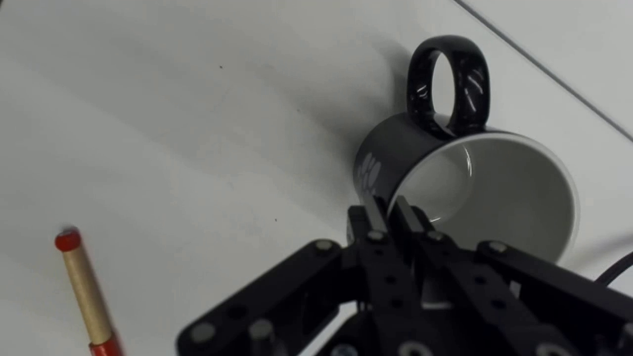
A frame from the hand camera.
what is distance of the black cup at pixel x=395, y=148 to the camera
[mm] approximately 181 mm
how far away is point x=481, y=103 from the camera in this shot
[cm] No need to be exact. approximately 16 cm
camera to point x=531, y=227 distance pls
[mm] approximately 186 mm
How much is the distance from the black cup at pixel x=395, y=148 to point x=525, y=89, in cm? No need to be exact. approximately 12 cm
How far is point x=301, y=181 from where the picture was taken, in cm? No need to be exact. approximately 25 cm
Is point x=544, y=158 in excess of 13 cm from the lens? yep
